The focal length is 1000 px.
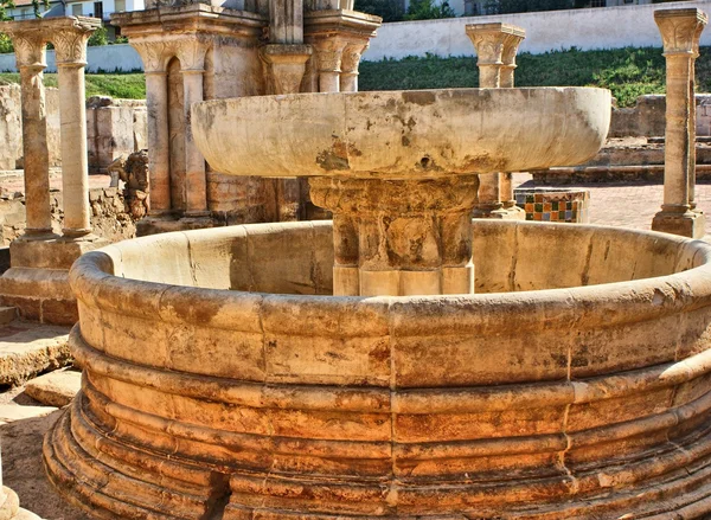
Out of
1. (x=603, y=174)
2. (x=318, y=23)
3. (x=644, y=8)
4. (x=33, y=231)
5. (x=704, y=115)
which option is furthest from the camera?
(x=644, y=8)

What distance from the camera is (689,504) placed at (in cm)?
363

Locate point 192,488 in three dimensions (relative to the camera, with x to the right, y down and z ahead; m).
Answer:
(-0.61, 0.85, 3.74)

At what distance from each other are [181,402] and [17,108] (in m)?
20.0

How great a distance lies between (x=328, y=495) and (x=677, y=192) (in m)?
7.54

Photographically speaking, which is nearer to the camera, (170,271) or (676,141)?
(170,271)

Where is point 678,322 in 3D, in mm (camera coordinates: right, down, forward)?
(1262, 245, 3922)

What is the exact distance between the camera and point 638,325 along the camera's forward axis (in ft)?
12.5

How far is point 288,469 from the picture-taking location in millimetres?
3664

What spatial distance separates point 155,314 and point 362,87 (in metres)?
39.0

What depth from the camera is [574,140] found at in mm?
4234

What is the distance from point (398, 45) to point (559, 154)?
40.4 metres

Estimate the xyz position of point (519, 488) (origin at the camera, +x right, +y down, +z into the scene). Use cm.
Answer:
(58, 81, 353)

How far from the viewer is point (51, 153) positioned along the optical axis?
75.8ft

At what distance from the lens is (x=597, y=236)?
6.03 meters

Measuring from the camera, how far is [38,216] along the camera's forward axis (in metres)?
7.76

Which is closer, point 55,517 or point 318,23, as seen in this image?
point 55,517

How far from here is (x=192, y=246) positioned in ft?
19.8

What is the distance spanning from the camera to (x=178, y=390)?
3.84 metres

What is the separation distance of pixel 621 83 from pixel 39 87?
31.0m

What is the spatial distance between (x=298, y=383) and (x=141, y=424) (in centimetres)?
73

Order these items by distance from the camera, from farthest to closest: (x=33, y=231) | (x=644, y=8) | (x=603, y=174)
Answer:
(x=644, y=8) > (x=603, y=174) > (x=33, y=231)

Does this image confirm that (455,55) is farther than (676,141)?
Yes
